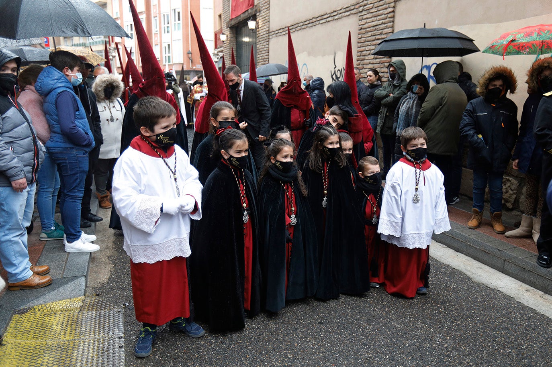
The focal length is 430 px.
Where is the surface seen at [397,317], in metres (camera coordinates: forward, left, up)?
(3.64, -1.02, -1.13)

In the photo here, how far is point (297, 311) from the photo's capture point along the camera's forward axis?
146 inches

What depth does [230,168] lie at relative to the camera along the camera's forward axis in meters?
3.33

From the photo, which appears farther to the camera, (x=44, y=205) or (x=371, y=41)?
(x=371, y=41)

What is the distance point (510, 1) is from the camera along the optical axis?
614cm

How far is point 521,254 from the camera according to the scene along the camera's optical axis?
4734 mm

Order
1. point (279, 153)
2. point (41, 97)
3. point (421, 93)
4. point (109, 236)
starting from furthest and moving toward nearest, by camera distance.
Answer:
1. point (421, 93)
2. point (109, 236)
3. point (41, 97)
4. point (279, 153)

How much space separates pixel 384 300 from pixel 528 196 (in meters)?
2.56

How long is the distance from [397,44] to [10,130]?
4940 mm

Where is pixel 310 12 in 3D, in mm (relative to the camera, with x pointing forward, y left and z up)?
(12875, -1025, 5112)

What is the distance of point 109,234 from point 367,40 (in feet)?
23.1

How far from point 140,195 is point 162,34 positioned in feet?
150

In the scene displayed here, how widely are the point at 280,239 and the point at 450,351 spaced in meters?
1.52

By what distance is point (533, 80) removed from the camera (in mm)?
4945

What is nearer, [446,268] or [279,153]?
[279,153]

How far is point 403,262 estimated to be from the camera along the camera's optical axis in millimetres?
4016

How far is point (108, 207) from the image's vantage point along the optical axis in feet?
22.0

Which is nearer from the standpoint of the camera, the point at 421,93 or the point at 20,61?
the point at 20,61

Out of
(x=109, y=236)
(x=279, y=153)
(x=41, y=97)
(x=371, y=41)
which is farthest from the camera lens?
(x=371, y=41)

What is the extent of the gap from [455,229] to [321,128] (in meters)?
2.73

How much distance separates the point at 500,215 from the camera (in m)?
5.48

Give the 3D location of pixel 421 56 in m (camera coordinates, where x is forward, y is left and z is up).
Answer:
(7.17, -2.42, 2.11)

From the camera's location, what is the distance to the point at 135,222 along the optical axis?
8.84 ft
